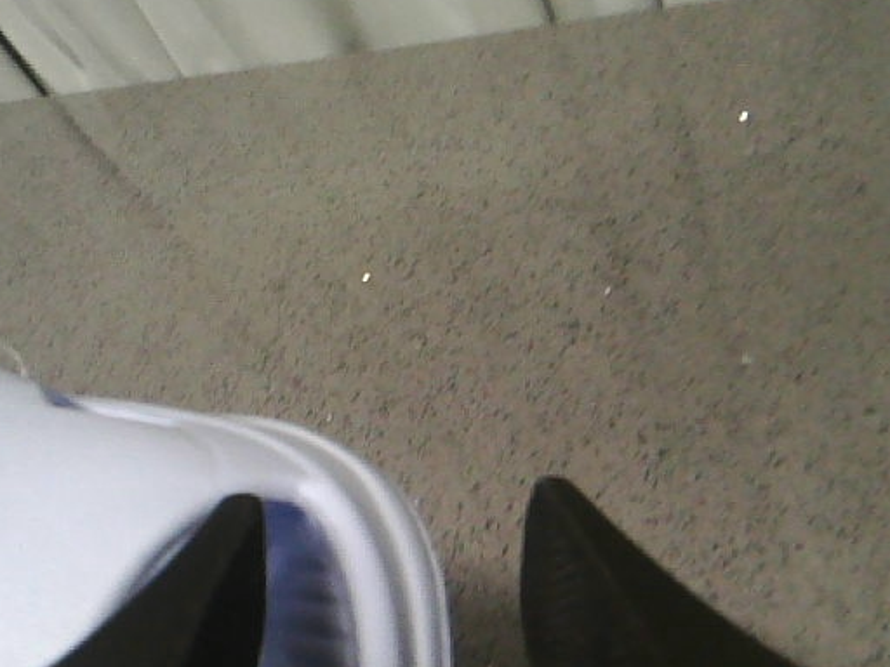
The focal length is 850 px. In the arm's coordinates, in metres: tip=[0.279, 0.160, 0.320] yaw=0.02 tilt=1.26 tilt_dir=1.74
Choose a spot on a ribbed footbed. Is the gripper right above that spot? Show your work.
Ribbed footbed: pixel (305, 648)
Going straight down, the gripper lands at: (457, 618)
Gap right in the picture: about -0.023 m
Gap up in the picture: about -0.003 m
Picture right, in the arm's axes = (cos(yaw), sin(yaw)) = (cos(0.02), sin(0.02)) = (1.000, 0.020)
Picture up, in the arm's axes = (-sin(yaw), cos(yaw)) = (-0.020, 1.000)
Move = gap right * picture right + gap up * picture up = -0.023 * (1.000, 0.020) + (-0.003) * (-0.020, 1.000) = (-0.023, -0.003) m
Goal = tip + move = (0.279, 0.160) + (-0.023, -0.003) = (0.256, 0.157) m
Distance to move = sqrt((-0.023)^2 + (-0.003)^2) = 0.023 m
Lined up (within 0.02 m)? 0.023 >= 0.02, so no
